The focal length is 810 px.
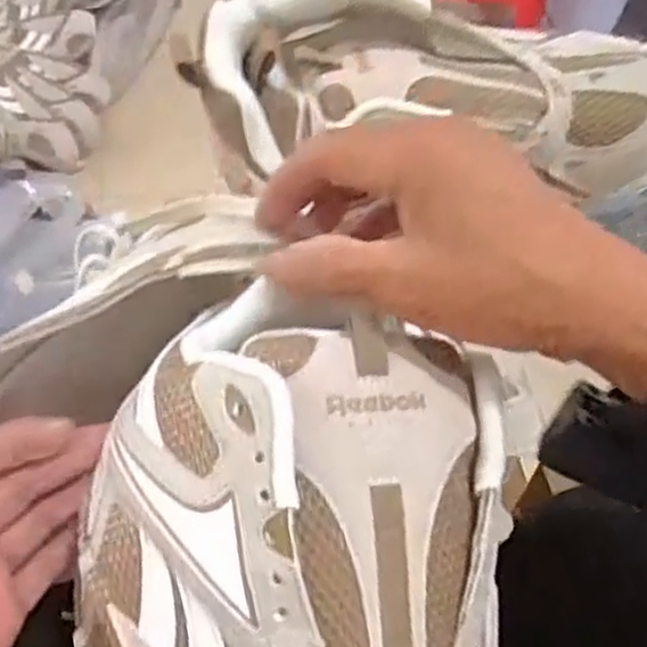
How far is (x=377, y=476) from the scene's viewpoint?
0.261 meters

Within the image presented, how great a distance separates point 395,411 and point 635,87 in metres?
0.247

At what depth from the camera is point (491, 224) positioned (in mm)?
254

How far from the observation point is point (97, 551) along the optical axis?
275 mm

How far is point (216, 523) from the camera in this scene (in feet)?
0.806

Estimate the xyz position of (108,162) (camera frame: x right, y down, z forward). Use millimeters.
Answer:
(-364, -270, 1383)

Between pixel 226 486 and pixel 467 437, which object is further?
pixel 467 437

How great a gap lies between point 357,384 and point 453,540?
0.063 m

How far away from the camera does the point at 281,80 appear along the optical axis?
0.410 metres

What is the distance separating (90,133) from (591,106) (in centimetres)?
112.5

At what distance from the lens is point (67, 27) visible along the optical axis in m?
1.359

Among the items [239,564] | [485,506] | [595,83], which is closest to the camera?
[239,564]

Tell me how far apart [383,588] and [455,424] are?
0.200 feet

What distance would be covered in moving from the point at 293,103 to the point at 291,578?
0.245m

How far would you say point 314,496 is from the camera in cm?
25.6

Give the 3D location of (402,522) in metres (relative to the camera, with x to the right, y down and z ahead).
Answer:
(0.026, 0.065, 0.260)

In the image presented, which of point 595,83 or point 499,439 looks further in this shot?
point 595,83

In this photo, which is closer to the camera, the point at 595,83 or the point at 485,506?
the point at 485,506

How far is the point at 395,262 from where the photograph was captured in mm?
268

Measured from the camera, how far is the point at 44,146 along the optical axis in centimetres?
132.4

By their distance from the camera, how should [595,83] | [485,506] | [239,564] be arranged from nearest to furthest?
[239,564], [485,506], [595,83]

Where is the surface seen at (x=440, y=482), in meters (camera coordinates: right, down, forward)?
(0.039, 0.053, 0.269)

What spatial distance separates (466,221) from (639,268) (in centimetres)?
5.4
